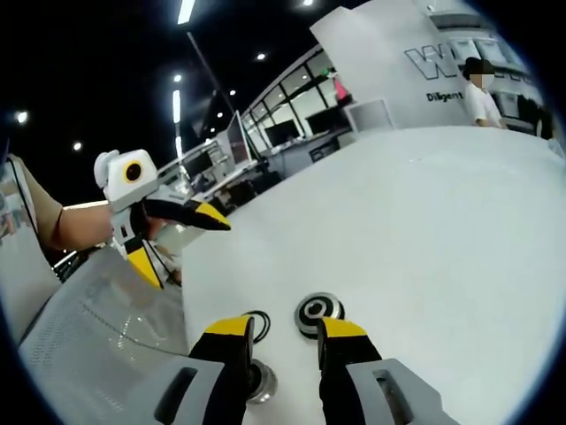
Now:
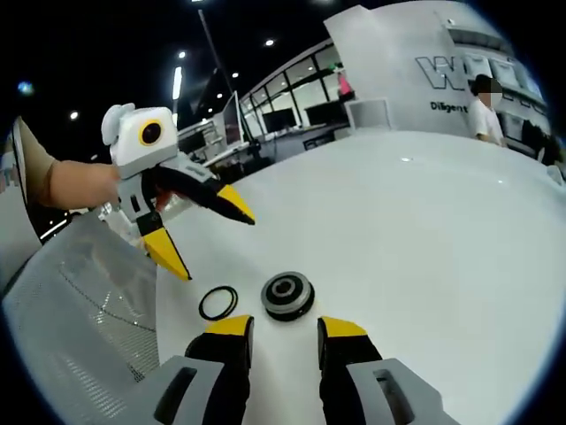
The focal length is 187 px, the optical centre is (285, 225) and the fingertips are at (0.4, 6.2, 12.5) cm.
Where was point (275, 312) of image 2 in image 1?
[308, 333]
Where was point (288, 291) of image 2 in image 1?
[320, 312]
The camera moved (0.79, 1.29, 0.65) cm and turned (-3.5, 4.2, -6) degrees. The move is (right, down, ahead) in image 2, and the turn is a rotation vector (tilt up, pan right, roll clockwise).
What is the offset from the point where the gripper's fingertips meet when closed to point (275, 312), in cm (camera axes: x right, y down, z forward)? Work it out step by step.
Match in image 1: (308, 333)
Lens distortion: too large to triangulate
Depth by eye ≈ 13.7 cm
Right of the camera ≈ -0.8 cm
Down from the camera ≈ 6.9 cm
From the fingertips = (right, down, depth) − fingertips = (-0.8, 6.9, 13.7) − (0.4, 6.2, 12.5) = (-1.2, 0.7, 1.2) cm
If I closed now, would that point be between the fingertips? maybe
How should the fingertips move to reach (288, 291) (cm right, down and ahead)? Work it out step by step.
Match in image 1: (320, 312)
Lens distortion: small
Without the rotation = (320, 312) rotated by (3.5, -4.2, 6) degrees = (297, 300)
Disparity in x = 297 − 288 = 9 px, too small to triangulate
Depth by eye ≈ 14.0 cm
Right of the camera ≈ 0.3 cm
Down from the camera ≈ 5.2 cm
From the fingertips = (right, down, depth) − fingertips = (0.3, 5.2, 14.0) − (0.4, 6.2, 12.5) = (-0.1, -1.0, 1.5) cm
If I closed now, would that point be between the fingertips? maybe
